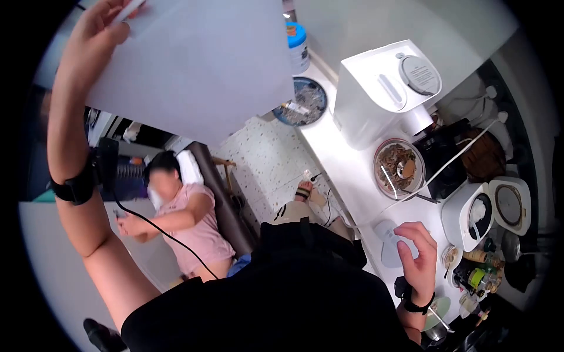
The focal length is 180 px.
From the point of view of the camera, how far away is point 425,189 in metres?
0.55

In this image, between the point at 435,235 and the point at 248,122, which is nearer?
the point at 435,235

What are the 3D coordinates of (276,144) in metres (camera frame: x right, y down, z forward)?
(-0.131, -0.266, 1.508)

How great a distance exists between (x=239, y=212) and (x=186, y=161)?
1.396 feet

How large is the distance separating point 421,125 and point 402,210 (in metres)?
0.39

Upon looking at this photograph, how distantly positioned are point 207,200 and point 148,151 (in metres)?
1.51

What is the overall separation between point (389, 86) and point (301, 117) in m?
0.39

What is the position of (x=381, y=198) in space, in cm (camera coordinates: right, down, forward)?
(31.5, 8.1, 58.3)

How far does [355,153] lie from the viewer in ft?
1.98

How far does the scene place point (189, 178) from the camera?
2.910 feet

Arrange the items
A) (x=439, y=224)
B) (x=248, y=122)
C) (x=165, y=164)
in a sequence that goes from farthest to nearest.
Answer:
(x=248, y=122)
(x=165, y=164)
(x=439, y=224)

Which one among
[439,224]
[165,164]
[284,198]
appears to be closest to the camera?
[439,224]

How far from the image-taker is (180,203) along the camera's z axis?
781mm

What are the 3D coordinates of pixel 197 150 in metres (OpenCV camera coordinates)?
(-0.568, -0.152, 0.965)

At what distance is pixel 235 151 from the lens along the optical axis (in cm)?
158.4

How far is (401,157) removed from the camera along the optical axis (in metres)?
0.55

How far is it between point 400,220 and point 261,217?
1151 millimetres

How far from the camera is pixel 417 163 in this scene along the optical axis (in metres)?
0.54

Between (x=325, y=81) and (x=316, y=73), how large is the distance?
6.2cm

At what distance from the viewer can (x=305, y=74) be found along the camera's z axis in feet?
2.09

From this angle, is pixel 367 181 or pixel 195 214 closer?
pixel 367 181

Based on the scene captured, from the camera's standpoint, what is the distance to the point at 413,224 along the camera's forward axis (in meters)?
0.23

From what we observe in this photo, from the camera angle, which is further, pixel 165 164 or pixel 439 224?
pixel 165 164
